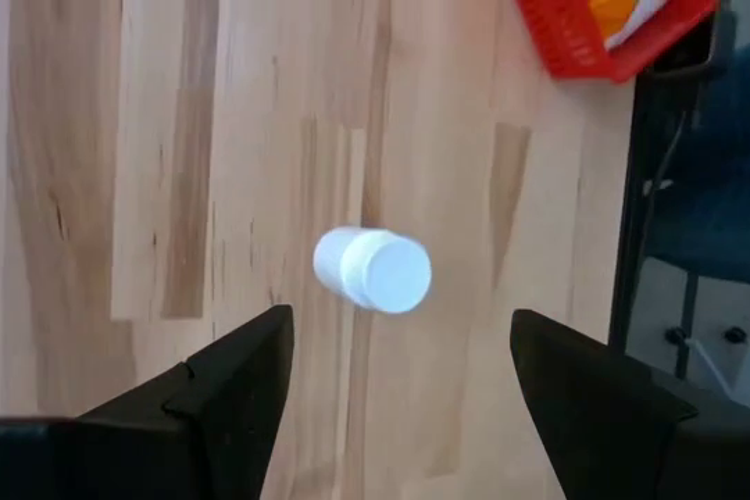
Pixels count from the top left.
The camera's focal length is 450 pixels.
The sideways and vertical offset from the gripper's axis to the basket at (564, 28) is 0.111 m right and 0.093 m up.
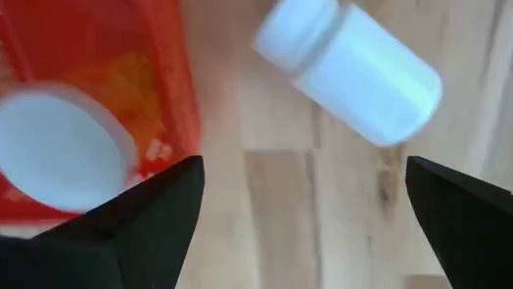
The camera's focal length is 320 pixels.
The sideways and vertical offset from the gripper's axis to the white bottle at (345, 60) is 0.013 m right and 0.033 m up.
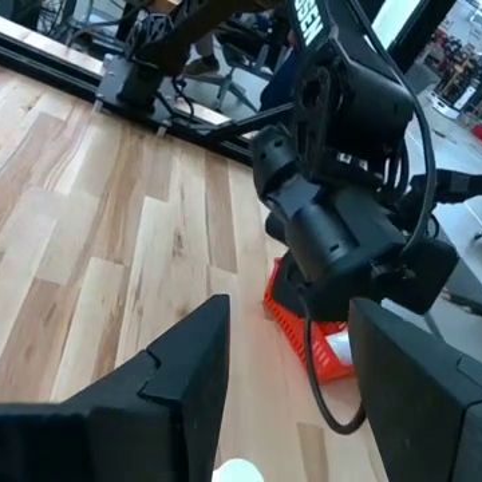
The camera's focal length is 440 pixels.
The sideways and vertical offset from the gripper's axis to the basket at (331, 370) is 0.069 m right and 0.226 m down.
